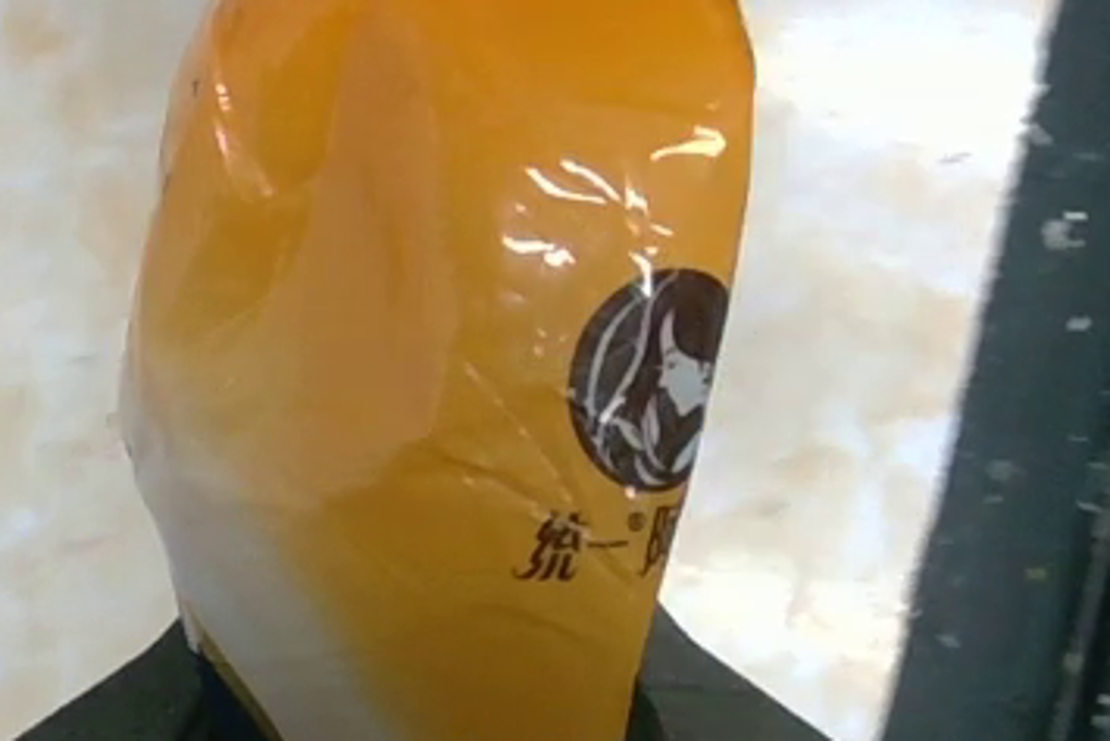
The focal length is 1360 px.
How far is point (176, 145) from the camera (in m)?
0.09
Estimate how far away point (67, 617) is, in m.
0.28
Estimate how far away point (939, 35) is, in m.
0.28
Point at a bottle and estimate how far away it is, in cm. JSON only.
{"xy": [436, 276], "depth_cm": 7.8}
